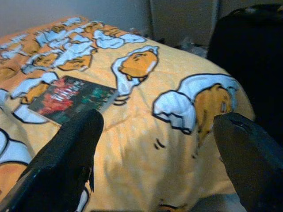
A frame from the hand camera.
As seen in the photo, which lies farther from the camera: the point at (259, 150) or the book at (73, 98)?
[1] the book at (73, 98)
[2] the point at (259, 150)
[1] the book at (73, 98)
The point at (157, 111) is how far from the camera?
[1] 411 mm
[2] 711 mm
[1] 411 mm
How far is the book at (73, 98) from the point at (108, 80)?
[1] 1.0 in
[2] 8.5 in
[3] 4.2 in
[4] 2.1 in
[3] 4.2 in
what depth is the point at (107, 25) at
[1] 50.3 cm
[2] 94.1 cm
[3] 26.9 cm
[2] 94.1 cm
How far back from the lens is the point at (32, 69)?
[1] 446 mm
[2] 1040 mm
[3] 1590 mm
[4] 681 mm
[4] 681 mm
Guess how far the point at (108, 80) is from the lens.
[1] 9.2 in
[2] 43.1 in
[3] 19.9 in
[3] 19.9 in
